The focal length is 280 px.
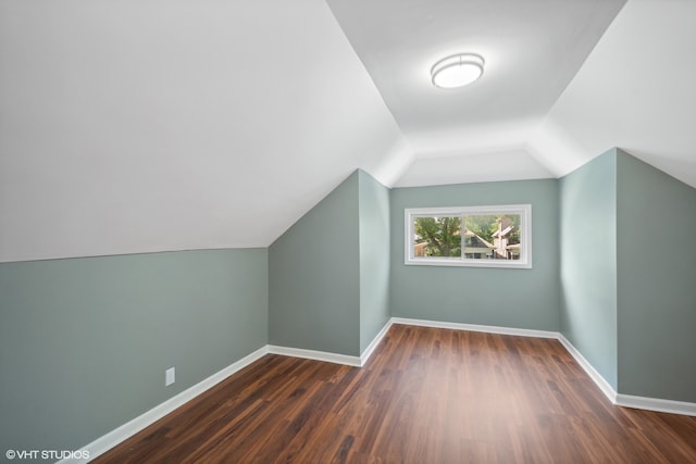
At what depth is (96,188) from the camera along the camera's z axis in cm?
138

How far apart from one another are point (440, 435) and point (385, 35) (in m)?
2.55

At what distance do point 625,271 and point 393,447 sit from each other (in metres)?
2.22

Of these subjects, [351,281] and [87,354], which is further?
[351,281]

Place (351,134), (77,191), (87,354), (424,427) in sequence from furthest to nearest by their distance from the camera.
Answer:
(351,134) → (424,427) → (87,354) → (77,191)

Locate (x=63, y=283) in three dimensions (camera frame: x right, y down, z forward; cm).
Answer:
(-162, 29, 161)

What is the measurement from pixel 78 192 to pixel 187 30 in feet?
3.01

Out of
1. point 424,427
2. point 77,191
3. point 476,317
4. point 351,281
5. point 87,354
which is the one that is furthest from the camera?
point 476,317

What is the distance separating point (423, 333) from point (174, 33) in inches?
156

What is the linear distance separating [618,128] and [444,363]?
2.54 metres

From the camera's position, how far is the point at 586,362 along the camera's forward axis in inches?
110

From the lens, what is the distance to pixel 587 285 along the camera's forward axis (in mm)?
2777

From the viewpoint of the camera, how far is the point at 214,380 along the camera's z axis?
8.50ft

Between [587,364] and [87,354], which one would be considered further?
[587,364]

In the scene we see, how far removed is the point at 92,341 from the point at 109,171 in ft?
3.69

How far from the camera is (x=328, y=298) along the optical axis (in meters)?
3.12

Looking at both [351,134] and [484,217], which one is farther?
[484,217]

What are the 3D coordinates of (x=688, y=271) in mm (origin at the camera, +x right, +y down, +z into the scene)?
(2560, 294, 2125)

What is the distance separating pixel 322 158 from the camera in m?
2.44

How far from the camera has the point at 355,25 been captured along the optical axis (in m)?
1.51

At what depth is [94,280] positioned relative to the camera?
174 centimetres

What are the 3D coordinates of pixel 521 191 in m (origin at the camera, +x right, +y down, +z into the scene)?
(2.36, -0.55, 3.85)

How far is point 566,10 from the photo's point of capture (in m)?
1.38
